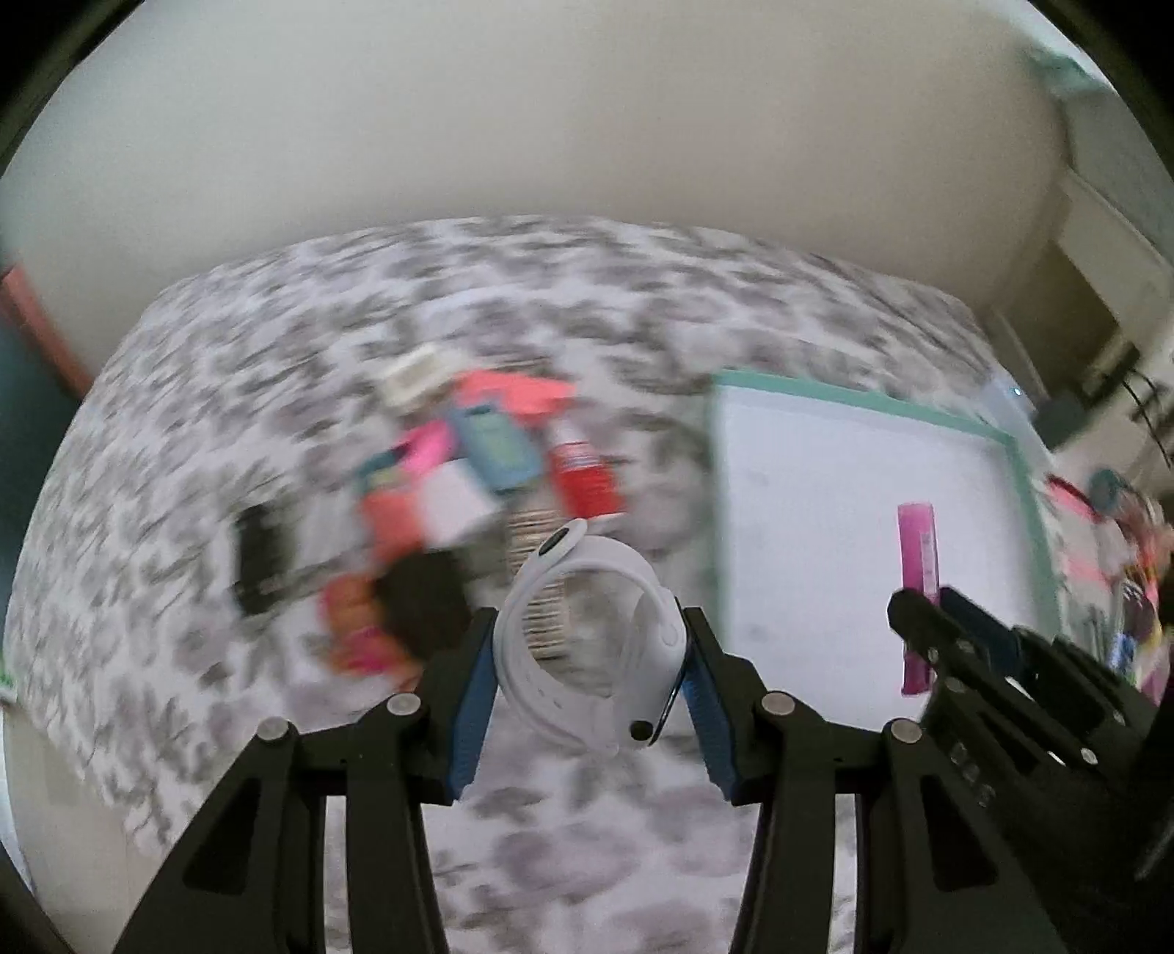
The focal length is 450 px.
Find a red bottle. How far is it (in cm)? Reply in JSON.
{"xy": [585, 485], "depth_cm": 24.9}
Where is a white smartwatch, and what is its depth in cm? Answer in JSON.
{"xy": [577, 720], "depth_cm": 11.4}
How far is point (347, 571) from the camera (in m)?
0.246
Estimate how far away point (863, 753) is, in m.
0.064
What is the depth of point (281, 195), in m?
0.396
